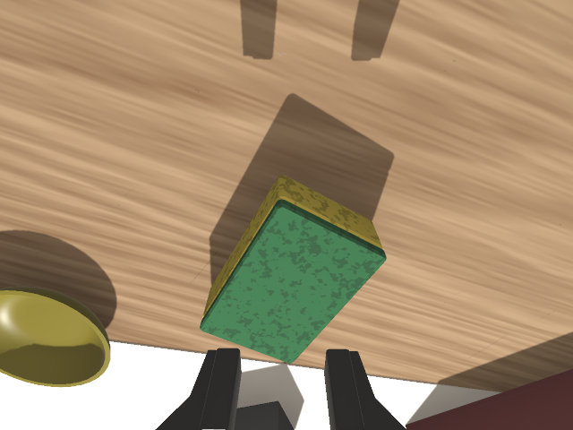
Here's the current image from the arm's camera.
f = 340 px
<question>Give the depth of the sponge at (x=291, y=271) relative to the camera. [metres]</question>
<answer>I'd estimate 0.156 metres.</answer>
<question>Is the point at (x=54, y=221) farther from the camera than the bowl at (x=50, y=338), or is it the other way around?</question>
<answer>It's the bowl at (x=50, y=338).</answer>
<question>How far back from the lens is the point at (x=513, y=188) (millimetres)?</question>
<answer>About 169 millimetres from the camera.</answer>
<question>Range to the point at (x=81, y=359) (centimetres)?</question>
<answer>22.2 centimetres from the camera.</answer>
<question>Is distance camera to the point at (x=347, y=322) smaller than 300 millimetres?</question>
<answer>Yes</answer>
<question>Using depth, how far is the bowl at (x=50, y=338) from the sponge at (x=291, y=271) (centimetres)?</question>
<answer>They're about 17.3 centimetres apart.</answer>
